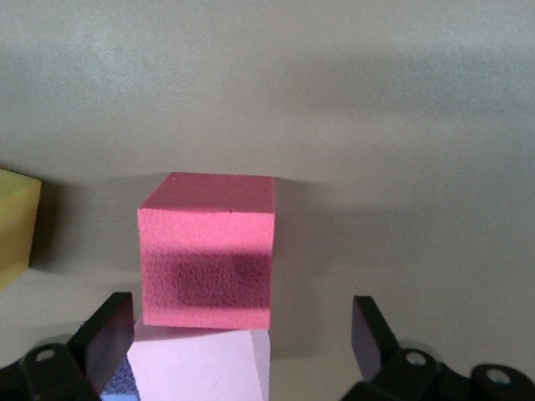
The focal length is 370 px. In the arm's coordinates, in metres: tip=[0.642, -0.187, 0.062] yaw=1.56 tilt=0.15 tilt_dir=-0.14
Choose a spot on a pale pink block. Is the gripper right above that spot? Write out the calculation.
Pale pink block: pixel (196, 367)
Spot straight below the gripper: (245, 301)
Offset right in the image ~ -0.026 m
Offset up in the image ~ -0.038 m
Image right, in the arm's axes = (cos(yaw), sin(yaw)) = (cos(1.56), sin(1.56)) = (0.011, 1.000)
Image up, in the arm's axes = (-sin(yaw), cos(yaw)) = (-1.000, 0.011)
Move = offset right * image right + offset up * image up = -0.026 * (0.011, 1.000) + (-0.038) * (-1.000, 0.011) = (0.038, -0.026) m
Target = tip + move = (0.642, -0.187) + (0.038, -0.026) = (0.680, -0.213) m
Distance to move = sqrt(0.038**2 + (-0.026)**2) = 0.046 m
Lined up (within 0.02 m)? 0.046 >= 0.02, so no
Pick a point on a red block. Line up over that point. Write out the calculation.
Red block: pixel (208, 249)
Spot straight below the gripper: (245, 301)
Offset right in the image ~ -0.016 m
Offset up in the image ~ 0.027 m
Image right, in the arm's axes = (cos(yaw), sin(yaw)) = (cos(1.56), sin(1.56)) = (0.011, 1.000)
Image up, in the arm's axes = (-sin(yaw), cos(yaw)) = (-1.000, 0.011)
Move = offset right * image right + offset up * image up = -0.016 * (0.011, 1.000) + 0.027 * (-1.000, 0.011) = (-0.027, -0.016) m
Target = tip + move = (0.642, -0.187) + (-0.027, -0.016) = (0.615, -0.203) m
Distance to move = sqrt((-0.027)**2 + (-0.016)**2) = 0.031 m
Lined up before moving (within 0.02 m)? 0.031 >= 0.02, so no
